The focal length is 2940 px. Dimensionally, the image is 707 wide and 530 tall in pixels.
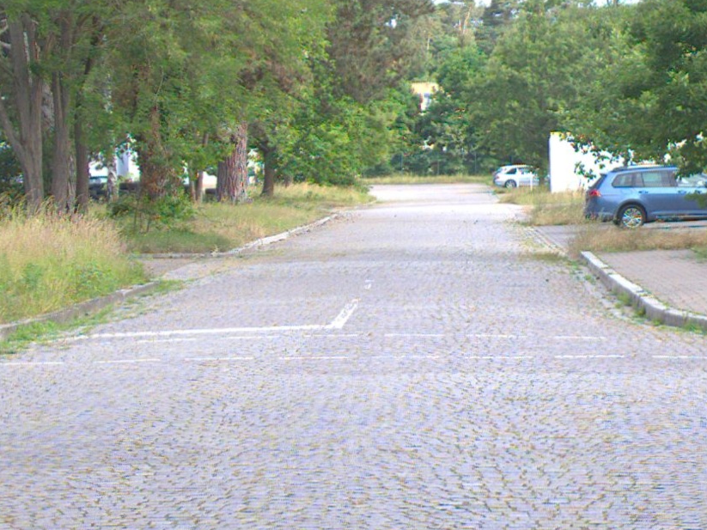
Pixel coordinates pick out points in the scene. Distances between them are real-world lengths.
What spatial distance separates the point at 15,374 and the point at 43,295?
8.05 m

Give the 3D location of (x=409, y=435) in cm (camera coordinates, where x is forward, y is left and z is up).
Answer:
(1548, -29, -89)

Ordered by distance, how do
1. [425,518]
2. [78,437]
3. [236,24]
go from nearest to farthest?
[425,518] < [78,437] < [236,24]

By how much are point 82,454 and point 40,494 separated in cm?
161

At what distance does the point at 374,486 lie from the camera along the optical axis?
42.8ft

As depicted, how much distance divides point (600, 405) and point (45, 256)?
1505cm

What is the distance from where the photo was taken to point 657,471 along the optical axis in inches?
535

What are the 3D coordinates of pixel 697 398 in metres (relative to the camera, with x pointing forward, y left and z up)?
(17.89, -2.09, -0.80)

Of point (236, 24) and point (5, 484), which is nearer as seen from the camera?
point (5, 484)

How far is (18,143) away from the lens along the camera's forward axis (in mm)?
55467

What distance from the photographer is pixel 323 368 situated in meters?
20.7

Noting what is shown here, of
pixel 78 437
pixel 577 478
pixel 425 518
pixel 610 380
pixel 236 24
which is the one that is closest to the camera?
pixel 425 518

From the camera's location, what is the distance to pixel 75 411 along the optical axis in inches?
687

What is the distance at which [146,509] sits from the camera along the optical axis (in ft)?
40.3

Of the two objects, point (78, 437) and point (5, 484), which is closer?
point (5, 484)

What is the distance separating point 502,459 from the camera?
1425 centimetres

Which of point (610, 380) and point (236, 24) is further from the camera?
point (236, 24)

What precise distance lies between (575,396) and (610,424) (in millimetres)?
1906

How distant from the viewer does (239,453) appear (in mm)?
14508

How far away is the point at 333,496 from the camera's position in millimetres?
12764

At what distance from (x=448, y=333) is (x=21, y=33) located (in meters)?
35.3

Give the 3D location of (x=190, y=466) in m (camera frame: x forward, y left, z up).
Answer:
(14.09, 0.78, -0.96)

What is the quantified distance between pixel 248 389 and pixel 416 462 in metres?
4.70
